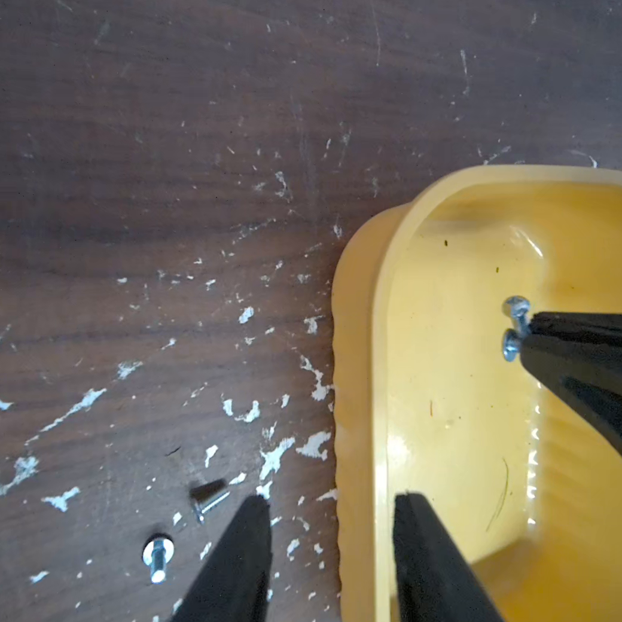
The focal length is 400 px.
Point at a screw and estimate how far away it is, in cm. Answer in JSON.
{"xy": [157, 552], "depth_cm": 17.2}
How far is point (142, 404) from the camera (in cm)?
16.5
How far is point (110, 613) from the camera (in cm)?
16.8
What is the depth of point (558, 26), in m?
0.233
